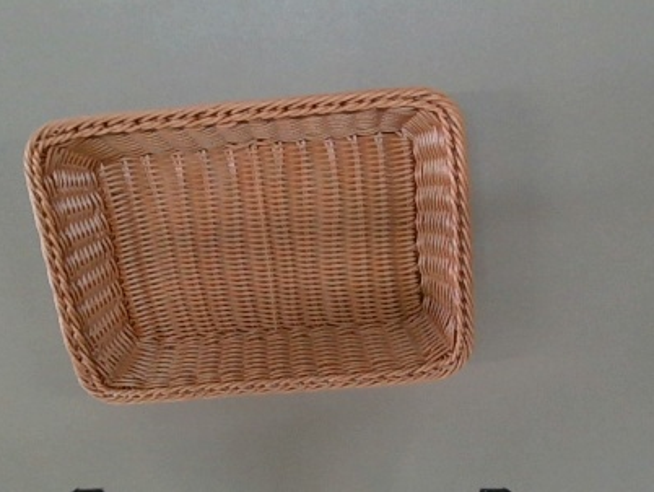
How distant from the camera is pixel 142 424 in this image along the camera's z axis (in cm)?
61.5

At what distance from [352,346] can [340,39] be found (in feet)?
0.854

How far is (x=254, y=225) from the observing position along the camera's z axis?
0.561 m

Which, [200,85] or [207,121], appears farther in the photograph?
[200,85]

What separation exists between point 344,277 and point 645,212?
0.273m

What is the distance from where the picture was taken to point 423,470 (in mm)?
622

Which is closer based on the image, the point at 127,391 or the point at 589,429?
the point at 127,391

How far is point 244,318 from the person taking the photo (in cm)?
58.3

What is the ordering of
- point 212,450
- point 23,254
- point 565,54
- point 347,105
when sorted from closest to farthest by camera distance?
1. point 347,105
2. point 565,54
3. point 23,254
4. point 212,450

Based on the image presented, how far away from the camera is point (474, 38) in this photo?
0.522 m

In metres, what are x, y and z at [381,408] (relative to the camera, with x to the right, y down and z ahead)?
(0.053, 0.157, 0.606)

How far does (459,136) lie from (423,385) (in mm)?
248

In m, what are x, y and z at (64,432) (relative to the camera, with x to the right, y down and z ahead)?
(-0.260, 0.185, 0.619)

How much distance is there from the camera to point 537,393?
1.967ft

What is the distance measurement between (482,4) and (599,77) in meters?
0.117

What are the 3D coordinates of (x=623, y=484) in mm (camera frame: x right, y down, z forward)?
(300, 241, 623)

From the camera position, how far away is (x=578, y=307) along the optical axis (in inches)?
22.72

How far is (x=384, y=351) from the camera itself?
54.8 cm

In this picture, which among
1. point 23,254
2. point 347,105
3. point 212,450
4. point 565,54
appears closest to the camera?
point 347,105

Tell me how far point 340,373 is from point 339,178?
0.167 meters

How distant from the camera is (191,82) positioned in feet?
1.752

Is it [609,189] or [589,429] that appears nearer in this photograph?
[609,189]

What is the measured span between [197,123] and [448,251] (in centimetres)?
22.2
